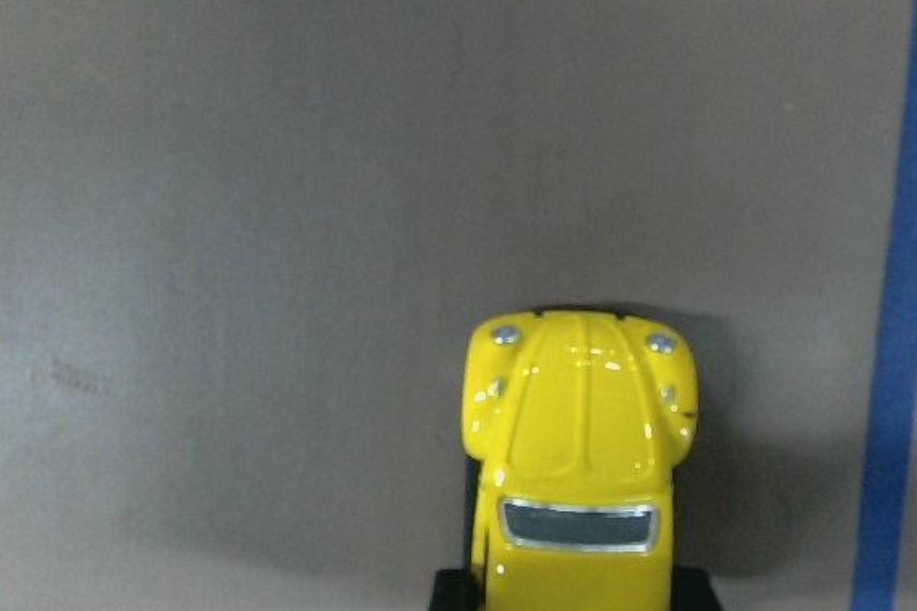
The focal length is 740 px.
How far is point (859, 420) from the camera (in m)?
0.173
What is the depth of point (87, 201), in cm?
17.1
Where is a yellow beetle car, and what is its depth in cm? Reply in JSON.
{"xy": [576, 399], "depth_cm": 14.3}
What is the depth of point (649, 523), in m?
0.138
